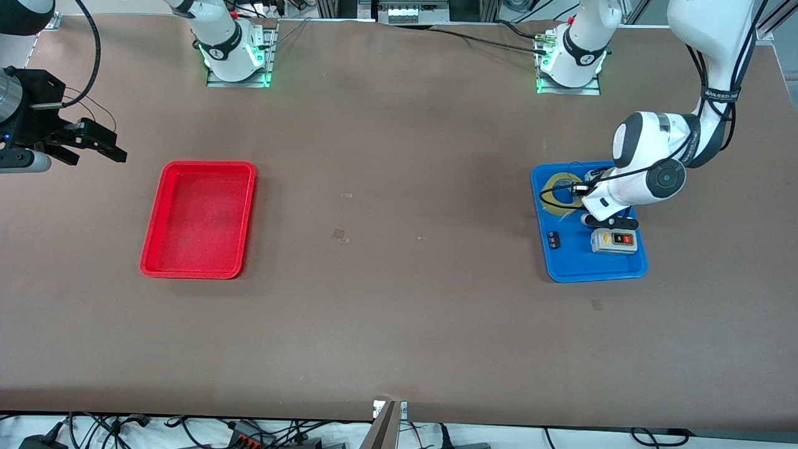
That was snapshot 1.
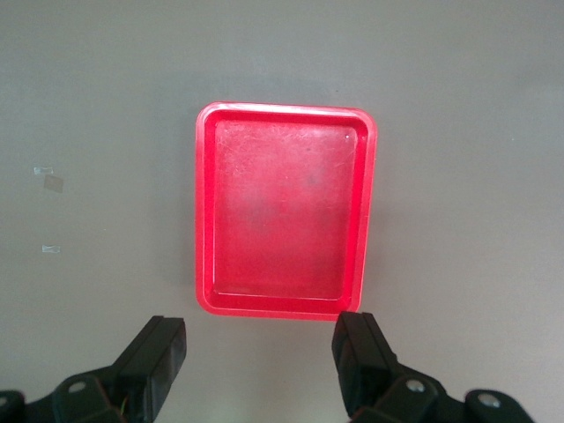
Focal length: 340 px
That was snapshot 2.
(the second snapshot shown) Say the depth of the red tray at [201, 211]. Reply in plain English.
I'd say 52.4 cm.
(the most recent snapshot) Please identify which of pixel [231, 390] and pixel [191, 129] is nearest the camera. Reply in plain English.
Going with pixel [191, 129].
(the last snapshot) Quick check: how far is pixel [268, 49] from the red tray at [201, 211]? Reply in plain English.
approx 26.2 cm
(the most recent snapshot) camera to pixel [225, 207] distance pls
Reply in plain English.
Approximately 54.7 cm.
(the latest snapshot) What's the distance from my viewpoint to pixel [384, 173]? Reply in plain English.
It's roughly 53.2 cm from the lens.
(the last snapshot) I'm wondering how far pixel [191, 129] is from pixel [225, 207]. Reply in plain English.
13.1 cm
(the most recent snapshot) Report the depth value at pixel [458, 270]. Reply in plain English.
Approximately 56.0 cm.
